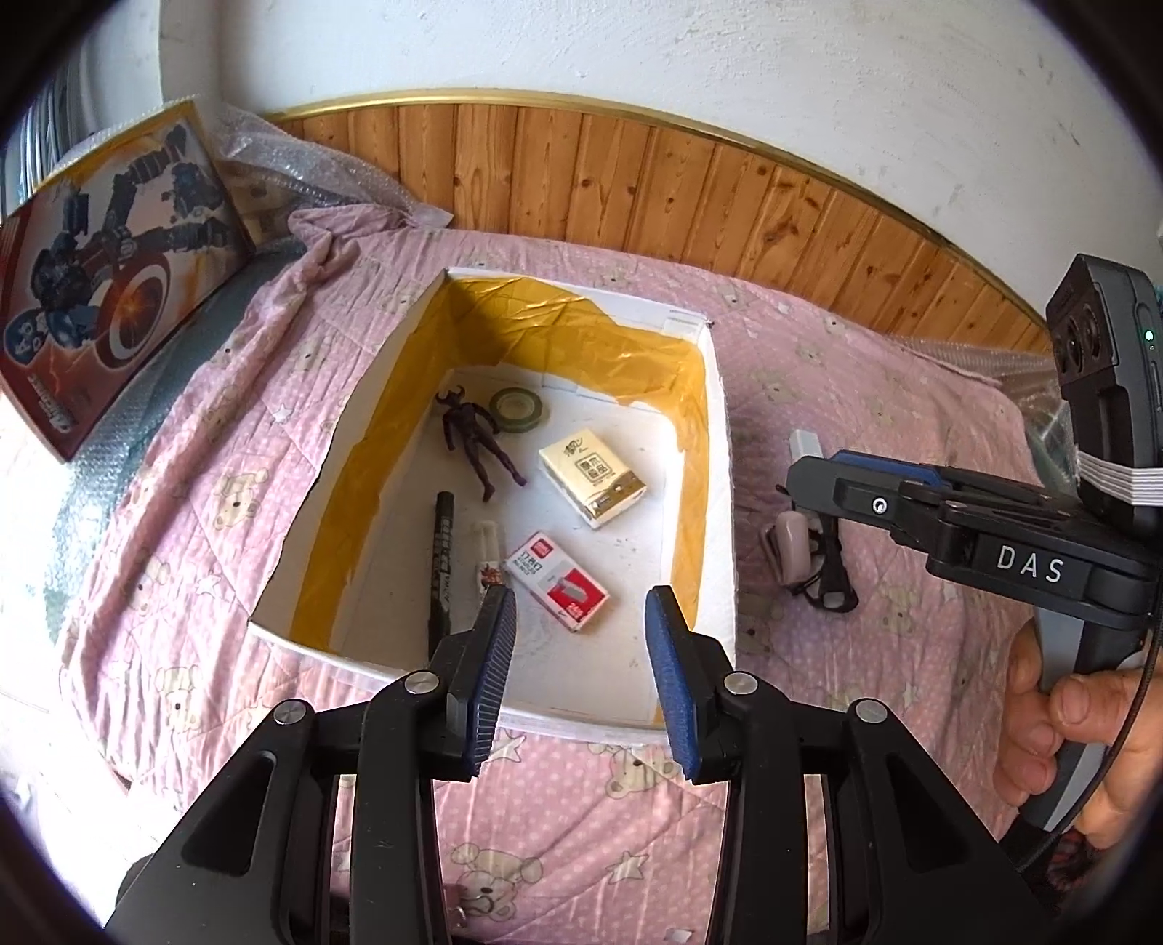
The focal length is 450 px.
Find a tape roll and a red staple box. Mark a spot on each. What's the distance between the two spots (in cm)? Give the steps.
Tape roll: pixel (518, 409), depth: about 40.2 cm
Red staple box: pixel (558, 580), depth: about 30.5 cm
Difference in the image plane: about 13.9 cm
Depth difference = 40.2 - 30.5 = 9.7 cm
Straight-line distance = sqrt(difference in the image plane^2 + depth difference^2) = sqrt(13.9^2 + 9.7^2) = 16.9 cm
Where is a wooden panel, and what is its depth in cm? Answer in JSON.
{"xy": [655, 190], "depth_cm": 53.5}
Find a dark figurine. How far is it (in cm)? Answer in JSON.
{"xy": [477, 437], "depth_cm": 36.9}
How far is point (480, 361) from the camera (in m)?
0.407
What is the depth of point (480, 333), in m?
0.382
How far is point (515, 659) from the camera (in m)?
0.286
